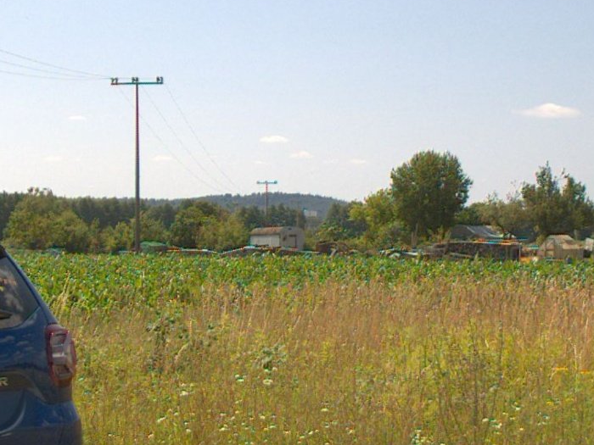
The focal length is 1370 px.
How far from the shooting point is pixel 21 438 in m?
5.61

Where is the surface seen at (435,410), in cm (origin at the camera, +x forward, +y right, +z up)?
(797, 80, -104)

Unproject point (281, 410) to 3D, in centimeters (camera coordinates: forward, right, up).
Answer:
(887, -10, -116)

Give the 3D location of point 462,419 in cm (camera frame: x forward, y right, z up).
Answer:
(816, 98, -112)

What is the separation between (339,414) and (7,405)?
2801mm

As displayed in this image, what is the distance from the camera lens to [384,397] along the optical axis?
9.27m

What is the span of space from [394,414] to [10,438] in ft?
10.5

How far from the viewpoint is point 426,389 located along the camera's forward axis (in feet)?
26.2

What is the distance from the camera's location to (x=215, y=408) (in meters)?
8.97

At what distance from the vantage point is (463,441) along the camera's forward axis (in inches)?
303

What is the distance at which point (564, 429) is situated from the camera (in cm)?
774

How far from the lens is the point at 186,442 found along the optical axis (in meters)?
8.77

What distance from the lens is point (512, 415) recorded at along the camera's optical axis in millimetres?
8065

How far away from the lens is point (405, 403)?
305 inches
